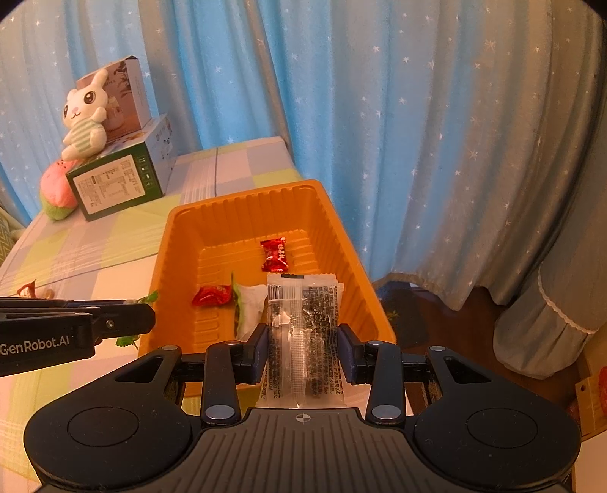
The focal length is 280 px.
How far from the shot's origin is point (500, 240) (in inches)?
35.44

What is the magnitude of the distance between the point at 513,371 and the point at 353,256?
45.80 inches

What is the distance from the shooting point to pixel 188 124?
673 mm

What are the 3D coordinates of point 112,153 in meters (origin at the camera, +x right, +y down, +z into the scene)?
(-0.368, -0.212, 0.432)

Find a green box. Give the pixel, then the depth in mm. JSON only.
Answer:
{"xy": [118, 182], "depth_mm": 470}

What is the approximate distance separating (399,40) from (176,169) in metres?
0.65

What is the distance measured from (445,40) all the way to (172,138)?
76.9 cm

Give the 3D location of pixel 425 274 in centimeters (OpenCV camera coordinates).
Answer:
(54.1, 5.2, 117.0)

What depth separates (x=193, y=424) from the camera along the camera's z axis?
0.175 feet

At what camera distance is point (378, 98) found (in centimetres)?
63.2

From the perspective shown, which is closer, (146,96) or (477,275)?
(146,96)

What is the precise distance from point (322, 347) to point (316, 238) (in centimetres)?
24.4

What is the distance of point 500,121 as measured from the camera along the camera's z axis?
613 mm

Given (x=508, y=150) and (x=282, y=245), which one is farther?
(x=508, y=150)

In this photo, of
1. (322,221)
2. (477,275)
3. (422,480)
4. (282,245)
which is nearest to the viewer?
(422,480)

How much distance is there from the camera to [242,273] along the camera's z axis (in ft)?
1.18

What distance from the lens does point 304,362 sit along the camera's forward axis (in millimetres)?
133

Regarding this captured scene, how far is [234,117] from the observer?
0.75 m
